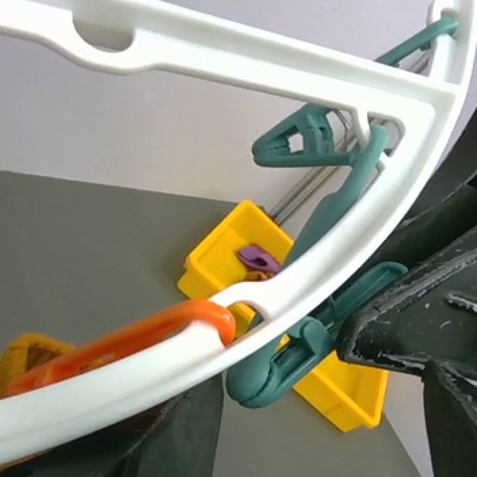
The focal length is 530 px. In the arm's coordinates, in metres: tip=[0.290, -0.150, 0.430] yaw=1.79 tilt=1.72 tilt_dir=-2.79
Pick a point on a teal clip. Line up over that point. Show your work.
Teal clip: pixel (260, 380)
Spot straight below the gripper: (320, 373)
Offset right in the picture ≈ -0.018 m
Offset up in the picture ≈ -0.012 m
Picture right, in the arm's axes = (cos(yaw), sin(yaw)) = (cos(1.79), sin(1.79)) = (-0.217, 0.976)
Picture up, in the arm's axes = (-sin(yaw), cos(yaw)) = (-0.976, -0.217)
Move = offset right · picture right + offset up · picture up = -0.018 · (-0.217, 0.976) + (-0.012) · (-0.976, -0.217) = (0.016, -0.015) m
Goal = tip + move = (0.290, -0.150) + (0.016, -0.015) = (0.306, -0.165) m
Length of the move = √(0.016² + (-0.015)²) = 0.022 m
Lined up to begin with (within 0.02 m)? 0.022 ≥ 0.02, so no
